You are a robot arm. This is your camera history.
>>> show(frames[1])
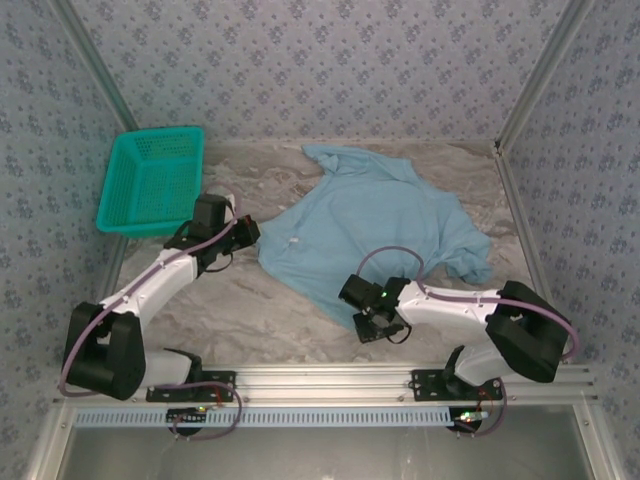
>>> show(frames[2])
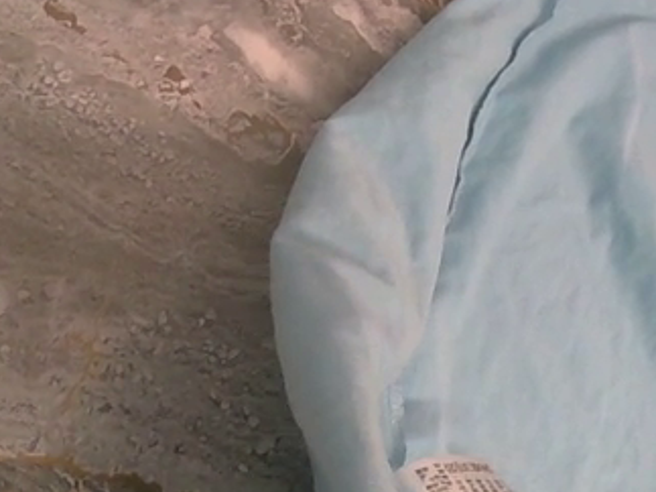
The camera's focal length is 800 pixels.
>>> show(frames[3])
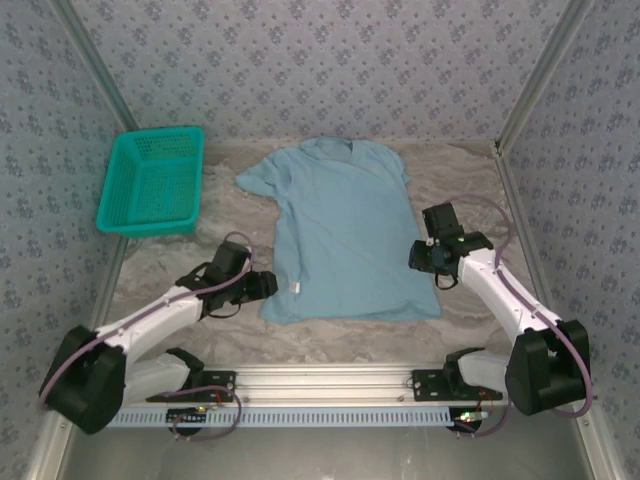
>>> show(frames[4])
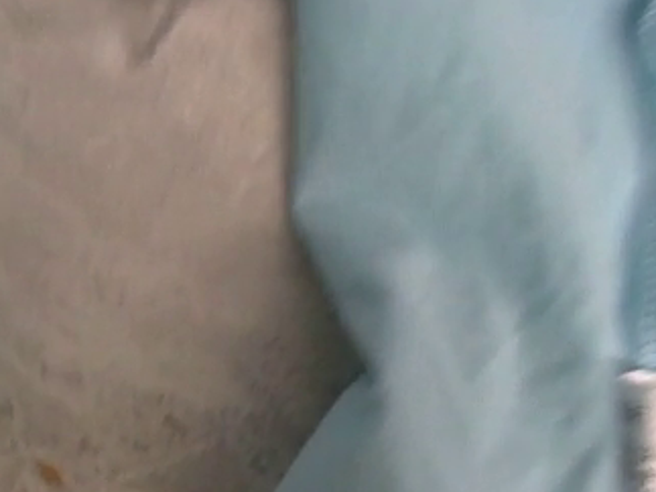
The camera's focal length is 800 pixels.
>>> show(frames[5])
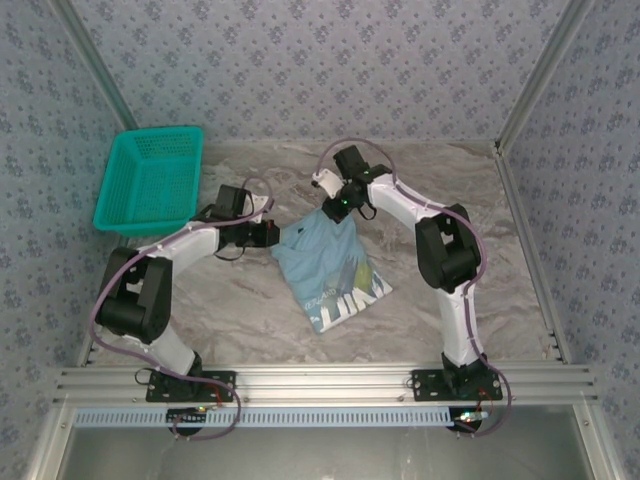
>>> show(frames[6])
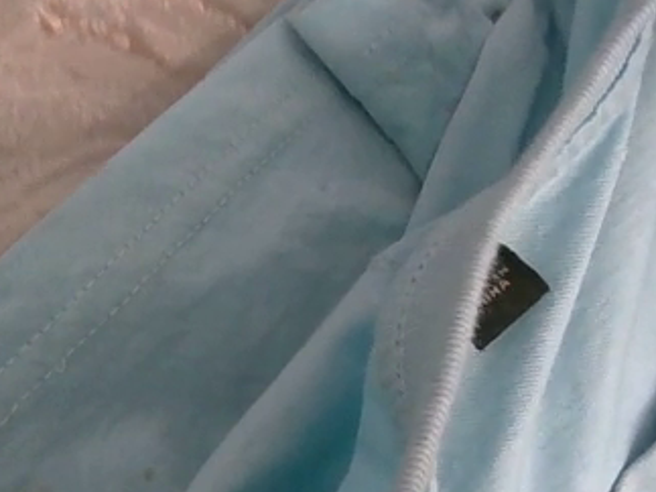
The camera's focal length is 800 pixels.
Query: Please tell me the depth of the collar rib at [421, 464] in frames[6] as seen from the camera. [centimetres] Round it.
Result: Maybe 9 cm.
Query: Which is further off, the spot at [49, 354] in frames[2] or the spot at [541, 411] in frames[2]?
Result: That's the spot at [541, 411] in frames[2].
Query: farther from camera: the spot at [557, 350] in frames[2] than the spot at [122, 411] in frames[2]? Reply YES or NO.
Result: YES
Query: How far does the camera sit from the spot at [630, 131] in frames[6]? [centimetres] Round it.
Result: The camera is 15 cm from the spot at [630, 131] in frames[6].
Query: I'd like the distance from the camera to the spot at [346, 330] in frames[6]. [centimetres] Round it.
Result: I'd estimate 14 cm.
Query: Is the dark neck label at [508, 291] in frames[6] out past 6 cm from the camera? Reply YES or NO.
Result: YES
